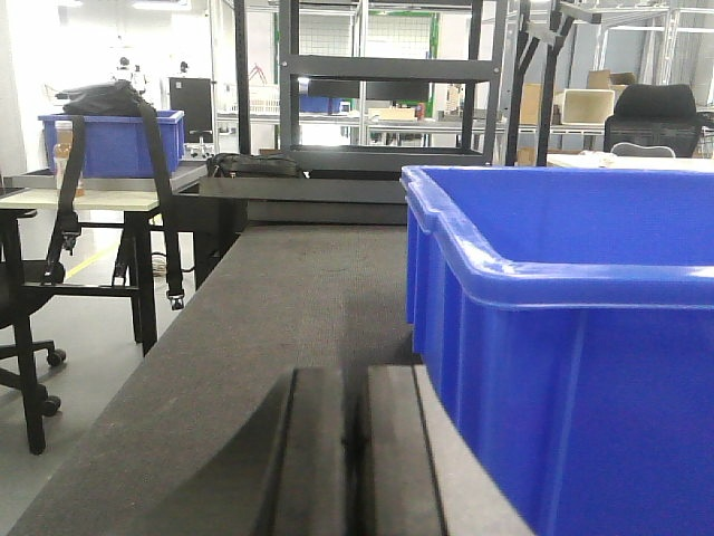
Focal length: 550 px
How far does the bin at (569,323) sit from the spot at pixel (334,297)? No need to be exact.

roughly 45 centimetres

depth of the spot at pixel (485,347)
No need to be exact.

roughly 25 centimetres

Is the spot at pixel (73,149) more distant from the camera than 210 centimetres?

no

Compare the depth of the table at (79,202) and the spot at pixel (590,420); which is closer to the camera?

the spot at pixel (590,420)

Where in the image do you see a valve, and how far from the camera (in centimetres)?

valve not found

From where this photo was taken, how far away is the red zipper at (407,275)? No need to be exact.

no red zipper in view

